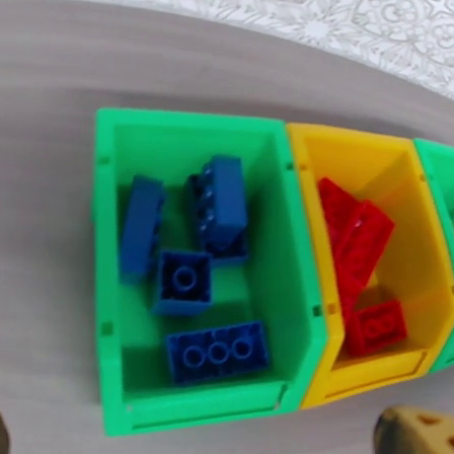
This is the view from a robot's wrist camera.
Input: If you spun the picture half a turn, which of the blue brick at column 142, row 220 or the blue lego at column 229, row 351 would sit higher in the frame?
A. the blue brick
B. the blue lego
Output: B. the blue lego
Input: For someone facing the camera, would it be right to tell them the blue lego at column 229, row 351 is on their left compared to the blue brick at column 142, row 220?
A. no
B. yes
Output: B. yes
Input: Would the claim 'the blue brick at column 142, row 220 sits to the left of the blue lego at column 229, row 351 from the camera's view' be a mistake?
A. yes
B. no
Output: B. no
